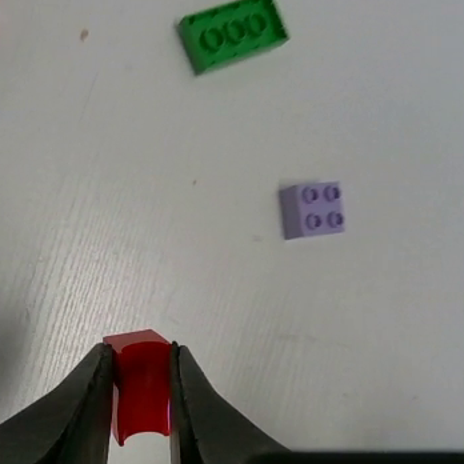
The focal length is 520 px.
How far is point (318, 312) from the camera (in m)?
0.338
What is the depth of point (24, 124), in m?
0.277
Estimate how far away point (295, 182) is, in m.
0.333
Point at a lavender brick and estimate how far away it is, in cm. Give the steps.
Location: (311, 206)
Opposite edges: (281, 213), (342, 205)
Apparent size = √((342 − 281)² + (213 − 205)²) = 62 px
Actual size ≈ 3.7 cm
Distance = focal length × actual size / apparent size = 520 × 3.7 / 62 = 31.0 cm
